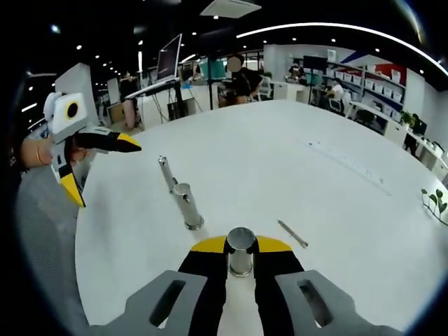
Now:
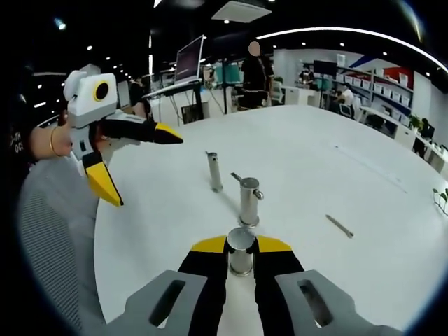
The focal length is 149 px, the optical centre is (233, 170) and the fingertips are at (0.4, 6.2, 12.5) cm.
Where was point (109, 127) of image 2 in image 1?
[82, 139]
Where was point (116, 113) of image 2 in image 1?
[87, 126]
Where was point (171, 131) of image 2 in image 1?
[131, 140]
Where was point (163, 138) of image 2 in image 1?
[125, 147]
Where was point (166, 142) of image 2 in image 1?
[128, 150]
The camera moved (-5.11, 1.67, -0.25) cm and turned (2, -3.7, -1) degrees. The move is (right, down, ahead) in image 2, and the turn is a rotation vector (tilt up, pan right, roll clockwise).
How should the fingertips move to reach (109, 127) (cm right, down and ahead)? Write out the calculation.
Match in image 1: (82, 139)
Lens distortion: too large to triangulate
Depth by eye ≈ 15.3 cm
Right of the camera ≈ -18.1 cm
Down from the camera ≈ -6.4 cm
From the fingertips = (right, down, depth) - fingertips = (-18.1, -6.4, 15.3) - (0.4, 6.2, 12.5) = (-18.5, -12.6, 2.8) cm
Between the fingers? no
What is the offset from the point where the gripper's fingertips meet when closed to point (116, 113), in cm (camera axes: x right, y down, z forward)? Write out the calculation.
Match in image 1: (87, 126)
Lens distortion: too large to triangulate
Depth by eye ≈ 16.4 cm
Right of the camera ≈ -18.1 cm
Down from the camera ≈ -8.9 cm
From the fingertips = (right, down, depth) - fingertips = (-18.1, -8.9, 16.4) - (0.4, 6.2, 12.5) = (-18.5, -15.1, 3.9) cm
Between the fingers? no
